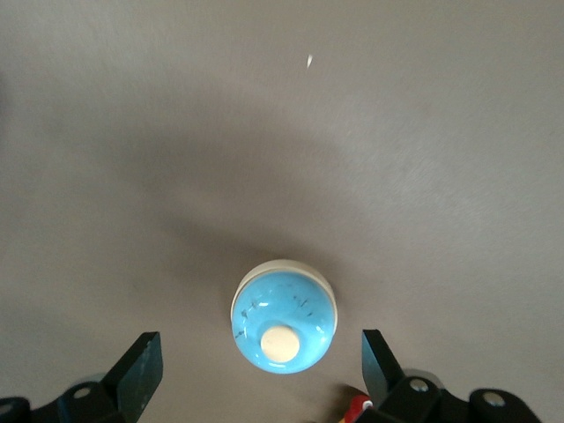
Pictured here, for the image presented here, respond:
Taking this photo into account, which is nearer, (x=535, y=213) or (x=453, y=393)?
(x=535, y=213)

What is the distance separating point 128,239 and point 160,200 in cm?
3.3

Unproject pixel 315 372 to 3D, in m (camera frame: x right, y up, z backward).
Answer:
(0.021, -0.103, -0.219)

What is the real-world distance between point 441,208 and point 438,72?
76mm

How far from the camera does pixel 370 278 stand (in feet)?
0.680

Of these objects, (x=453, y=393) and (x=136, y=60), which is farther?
(x=453, y=393)

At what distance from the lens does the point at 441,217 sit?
7.84 inches

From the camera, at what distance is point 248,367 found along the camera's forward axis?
0.723 ft

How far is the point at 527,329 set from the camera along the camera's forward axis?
0.678 ft

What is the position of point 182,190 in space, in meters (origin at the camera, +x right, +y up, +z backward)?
(-0.060, 0.013, -0.204)

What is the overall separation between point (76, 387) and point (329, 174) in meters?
0.151

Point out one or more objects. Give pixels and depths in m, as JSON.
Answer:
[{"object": "round blue bell", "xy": [284, 316], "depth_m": 0.173}]

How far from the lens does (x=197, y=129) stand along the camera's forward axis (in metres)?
0.197

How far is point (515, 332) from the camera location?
0.207 metres

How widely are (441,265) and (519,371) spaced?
0.085 metres

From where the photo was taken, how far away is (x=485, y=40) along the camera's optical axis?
18.1cm

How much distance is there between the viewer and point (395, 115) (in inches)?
7.49
